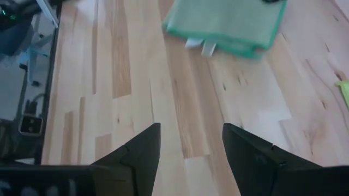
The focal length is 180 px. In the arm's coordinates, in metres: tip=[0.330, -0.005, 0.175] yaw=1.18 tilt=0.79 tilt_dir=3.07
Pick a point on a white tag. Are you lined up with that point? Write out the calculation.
White tag: pixel (207, 49)
Where the gripper would land, going straight down: (218, 154)
Gap right in the image ~ -0.003 m
Gap up in the image ~ 0.194 m
Image right, in the arm's axes = (cos(yaw), sin(yaw)) = (cos(1.18), sin(1.18)) = (0.381, 0.925)
Image up, in the arm's axes = (-sin(yaw), cos(yaw)) = (-0.925, 0.381)
Move = gap right * image right + gap up * image up = -0.003 * (0.381, 0.925) + 0.194 * (-0.925, 0.381) = (-0.181, 0.071) m
Goal = tip + move = (0.330, -0.005) + (-0.181, 0.071) = (0.149, 0.066) m
Distance to move = sqrt((-0.181)**2 + 0.071**2) = 0.194 m
Lined up (within 0.02 m)? 0.194 >= 0.02, so no
